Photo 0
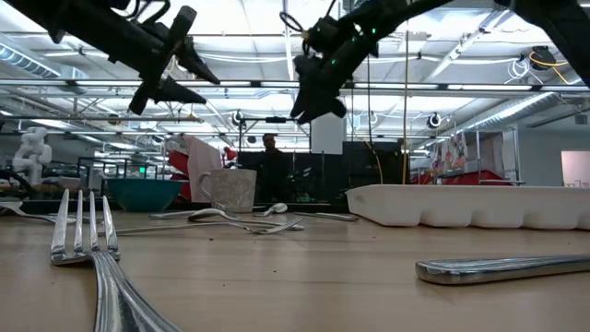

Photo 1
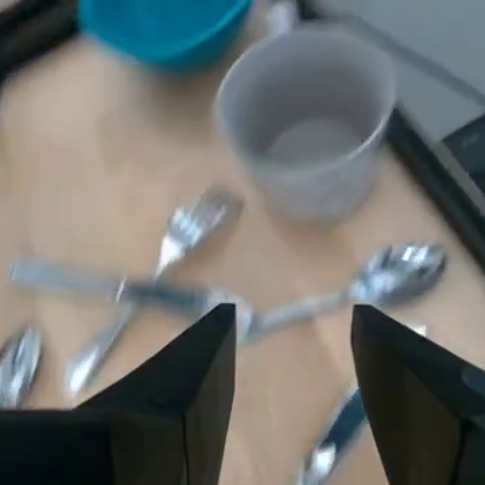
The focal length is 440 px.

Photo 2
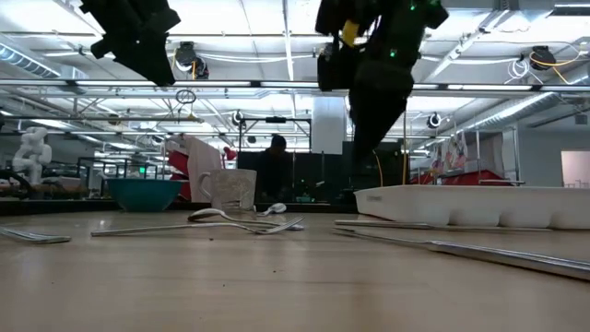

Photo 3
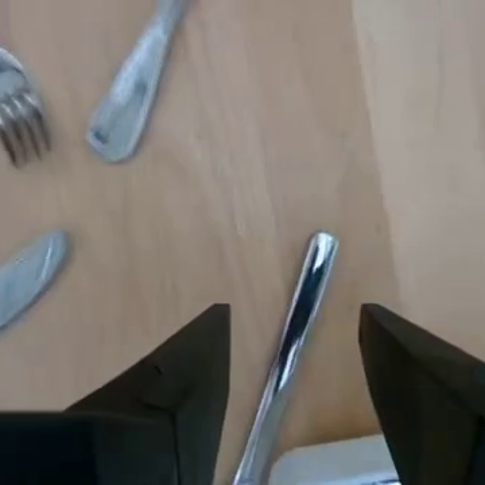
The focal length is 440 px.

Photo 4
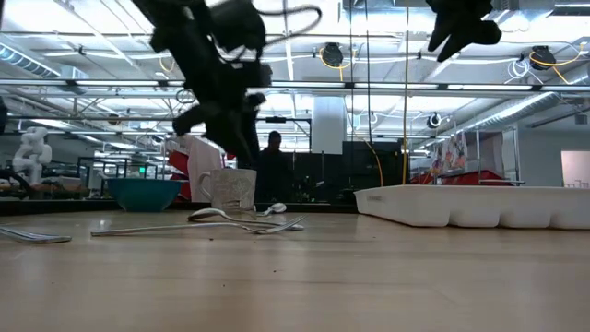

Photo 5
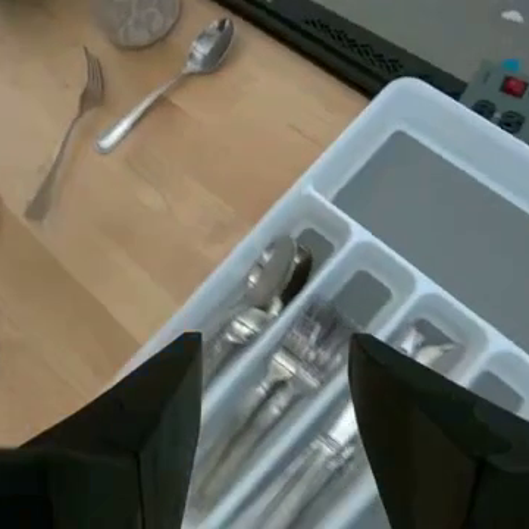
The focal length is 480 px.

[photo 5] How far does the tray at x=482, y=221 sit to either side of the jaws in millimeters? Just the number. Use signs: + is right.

+192

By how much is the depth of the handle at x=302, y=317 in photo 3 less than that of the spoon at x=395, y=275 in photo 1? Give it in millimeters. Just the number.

100

